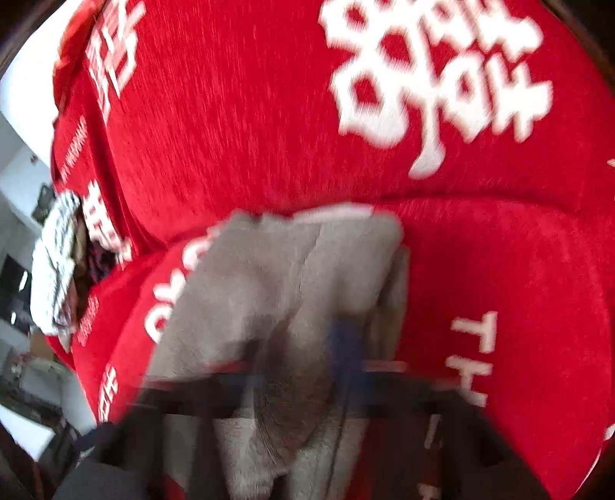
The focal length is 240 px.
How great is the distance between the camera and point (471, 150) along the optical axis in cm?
14.2

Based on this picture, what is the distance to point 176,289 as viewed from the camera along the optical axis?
33.9 centimetres

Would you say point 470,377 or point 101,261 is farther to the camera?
point 101,261

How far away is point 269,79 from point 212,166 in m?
0.124

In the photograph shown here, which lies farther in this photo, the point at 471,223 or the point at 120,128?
the point at 120,128

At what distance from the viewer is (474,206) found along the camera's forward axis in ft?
0.620

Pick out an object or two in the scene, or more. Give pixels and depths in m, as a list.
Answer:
- grey garment (292, 292): 0.189 m

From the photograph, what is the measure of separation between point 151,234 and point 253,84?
455 mm

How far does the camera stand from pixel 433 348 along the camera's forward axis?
14.0cm

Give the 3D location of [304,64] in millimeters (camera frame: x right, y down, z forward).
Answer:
(2, -155, 138)

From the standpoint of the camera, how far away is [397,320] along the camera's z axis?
16.3 cm

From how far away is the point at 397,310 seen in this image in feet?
0.546

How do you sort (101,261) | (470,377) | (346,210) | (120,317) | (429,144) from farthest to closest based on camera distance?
(101,261) > (120,317) > (346,210) > (429,144) > (470,377)

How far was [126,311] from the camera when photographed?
0.448 meters

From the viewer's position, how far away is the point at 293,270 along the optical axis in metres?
0.207

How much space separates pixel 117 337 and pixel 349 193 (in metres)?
0.569

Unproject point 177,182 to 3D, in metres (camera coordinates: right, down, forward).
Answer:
(-0.171, -0.109, 0.279)

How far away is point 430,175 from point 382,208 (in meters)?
0.070
